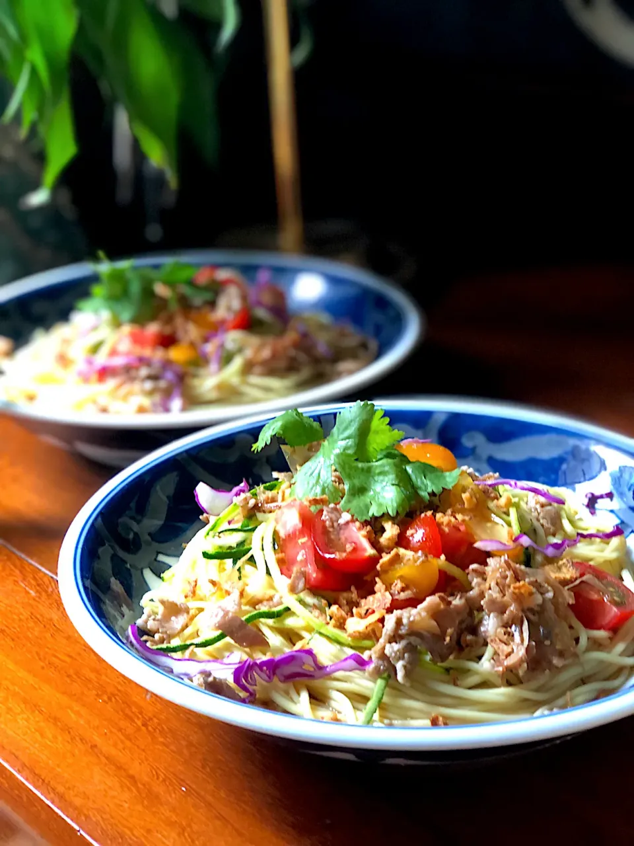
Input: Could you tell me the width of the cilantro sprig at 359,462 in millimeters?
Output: 37 millimetres
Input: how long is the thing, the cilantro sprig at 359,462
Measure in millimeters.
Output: 66 millimetres
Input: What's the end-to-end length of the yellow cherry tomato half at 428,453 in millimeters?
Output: 24 millimetres
